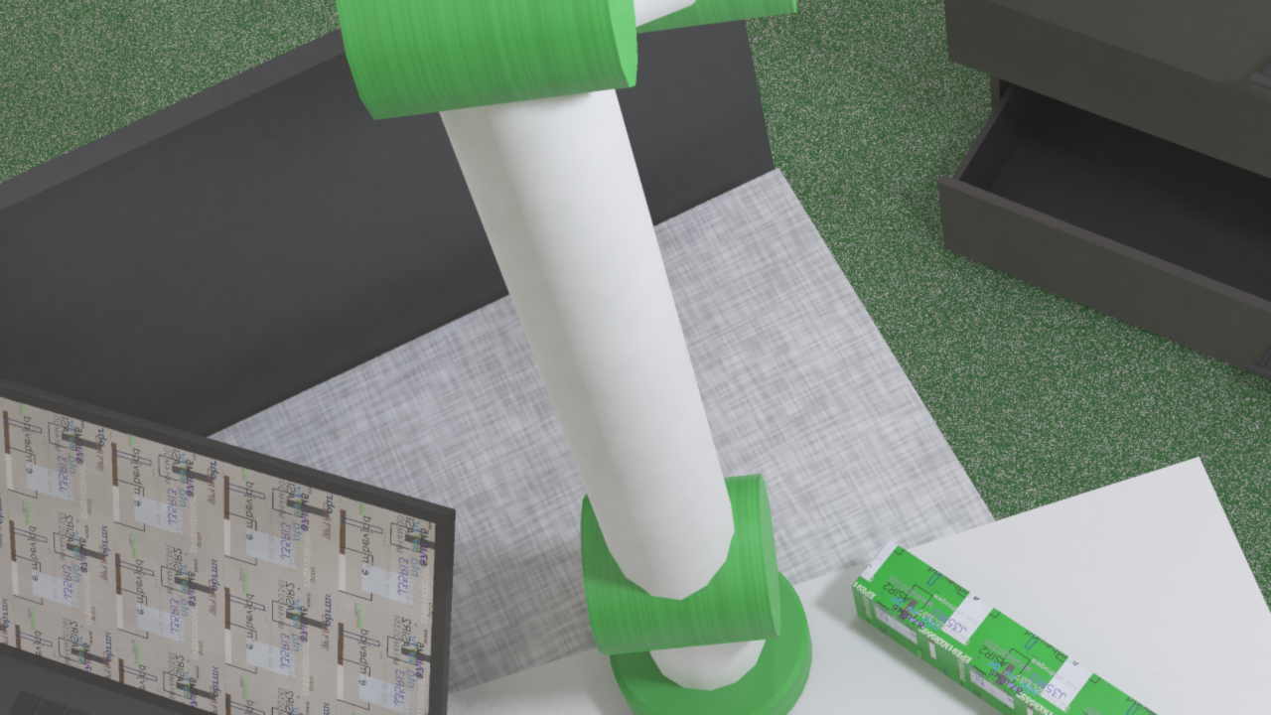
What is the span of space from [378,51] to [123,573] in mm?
683

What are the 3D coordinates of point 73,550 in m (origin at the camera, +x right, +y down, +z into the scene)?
(-0.360, 0.124, 1.510)

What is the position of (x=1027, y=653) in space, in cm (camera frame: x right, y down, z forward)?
(23.6, 17.9, 142.0)

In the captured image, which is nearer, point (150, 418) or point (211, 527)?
point (211, 527)

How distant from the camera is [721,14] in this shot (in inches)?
43.99

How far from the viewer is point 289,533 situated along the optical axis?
1.432 meters

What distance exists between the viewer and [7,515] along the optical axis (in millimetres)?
1521

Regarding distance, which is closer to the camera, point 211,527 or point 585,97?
point 585,97

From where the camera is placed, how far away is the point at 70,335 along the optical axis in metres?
1.576

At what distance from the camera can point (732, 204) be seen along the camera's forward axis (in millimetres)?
1678

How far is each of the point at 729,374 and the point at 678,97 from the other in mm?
202

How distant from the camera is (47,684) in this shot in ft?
5.115

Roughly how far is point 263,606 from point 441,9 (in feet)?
2.137

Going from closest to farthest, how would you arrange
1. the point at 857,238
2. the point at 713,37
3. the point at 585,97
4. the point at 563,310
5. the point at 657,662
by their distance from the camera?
the point at 585,97, the point at 563,310, the point at 657,662, the point at 713,37, the point at 857,238

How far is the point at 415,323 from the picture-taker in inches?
68.07

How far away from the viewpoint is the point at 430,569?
1.400 meters

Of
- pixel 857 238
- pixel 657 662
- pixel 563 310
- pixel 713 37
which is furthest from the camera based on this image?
pixel 857 238

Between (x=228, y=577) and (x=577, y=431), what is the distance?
36.7 cm

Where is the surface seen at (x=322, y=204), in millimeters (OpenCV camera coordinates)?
(-210, -103, 1579)

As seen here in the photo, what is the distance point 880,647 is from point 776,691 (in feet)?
0.271

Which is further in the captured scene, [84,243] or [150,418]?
[150,418]

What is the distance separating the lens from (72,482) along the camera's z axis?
148.6cm

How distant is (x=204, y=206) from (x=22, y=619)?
0.981ft
